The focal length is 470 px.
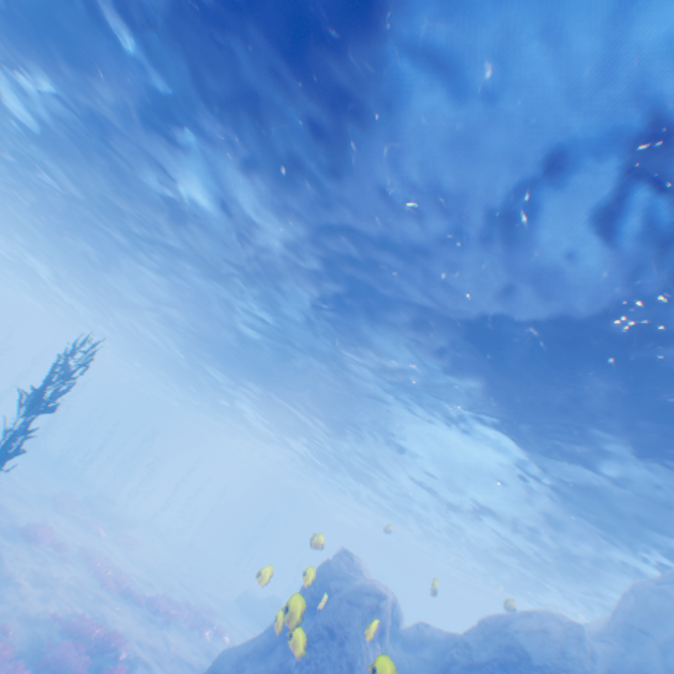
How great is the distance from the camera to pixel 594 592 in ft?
83.4

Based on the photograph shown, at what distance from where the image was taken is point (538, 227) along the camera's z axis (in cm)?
857

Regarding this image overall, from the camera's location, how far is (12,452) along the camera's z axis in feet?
36.5

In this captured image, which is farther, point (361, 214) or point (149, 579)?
point (149, 579)

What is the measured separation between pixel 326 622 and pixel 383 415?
387 inches

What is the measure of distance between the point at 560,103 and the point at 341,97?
358 centimetres

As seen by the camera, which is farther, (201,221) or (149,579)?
(149,579)

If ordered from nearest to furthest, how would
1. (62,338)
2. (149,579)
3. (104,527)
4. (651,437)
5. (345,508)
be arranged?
(651,437), (149,579), (104,527), (345,508), (62,338)

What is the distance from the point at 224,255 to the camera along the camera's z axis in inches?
637

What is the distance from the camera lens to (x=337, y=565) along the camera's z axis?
14.9m

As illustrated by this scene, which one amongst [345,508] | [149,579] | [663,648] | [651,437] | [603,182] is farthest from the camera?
[345,508]

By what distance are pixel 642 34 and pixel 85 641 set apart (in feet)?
65.0

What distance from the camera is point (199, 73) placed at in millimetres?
10013

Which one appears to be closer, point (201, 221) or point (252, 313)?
point (201, 221)

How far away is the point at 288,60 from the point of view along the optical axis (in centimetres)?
862

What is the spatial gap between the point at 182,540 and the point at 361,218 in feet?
157

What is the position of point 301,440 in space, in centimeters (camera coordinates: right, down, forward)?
(-273, 803, 3498)

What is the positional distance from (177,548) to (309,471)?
1432 centimetres

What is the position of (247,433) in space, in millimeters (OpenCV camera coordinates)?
(-9284, 10094, 47117)

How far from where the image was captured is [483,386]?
1392 centimetres

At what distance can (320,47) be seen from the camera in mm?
8102

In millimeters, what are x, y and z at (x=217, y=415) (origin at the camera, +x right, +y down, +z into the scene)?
(-12886, 8565, 48764)

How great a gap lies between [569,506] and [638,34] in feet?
53.3
